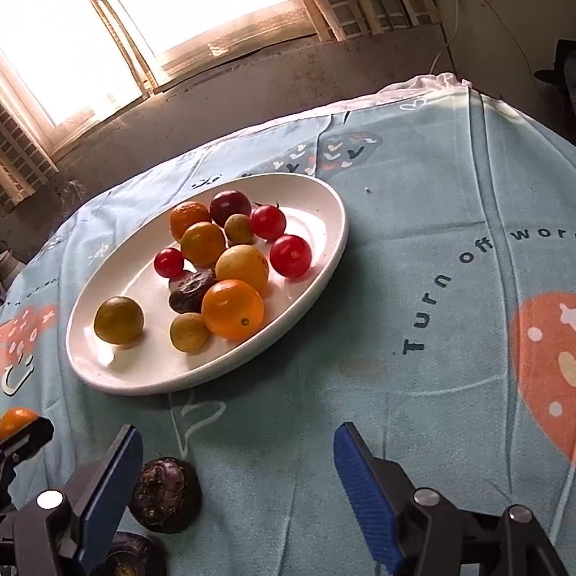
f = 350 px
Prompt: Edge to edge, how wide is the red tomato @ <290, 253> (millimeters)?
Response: 29 millimeters

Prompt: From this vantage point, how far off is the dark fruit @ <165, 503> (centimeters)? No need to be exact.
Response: 16 centimeters

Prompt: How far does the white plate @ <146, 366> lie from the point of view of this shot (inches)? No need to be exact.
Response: 10 inches

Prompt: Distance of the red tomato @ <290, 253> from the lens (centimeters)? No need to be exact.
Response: 22 centimeters

